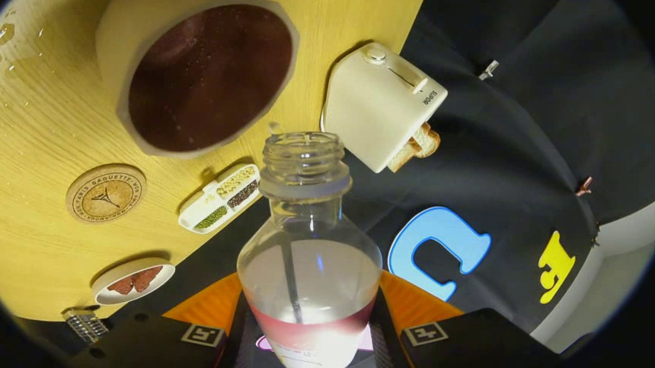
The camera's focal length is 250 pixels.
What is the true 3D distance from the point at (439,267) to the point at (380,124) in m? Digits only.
0.527

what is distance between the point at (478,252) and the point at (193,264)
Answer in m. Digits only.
0.826

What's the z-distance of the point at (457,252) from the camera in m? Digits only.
0.639

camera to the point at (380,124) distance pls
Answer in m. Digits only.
0.343

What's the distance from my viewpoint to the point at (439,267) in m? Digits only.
0.626

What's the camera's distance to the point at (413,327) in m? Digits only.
0.072

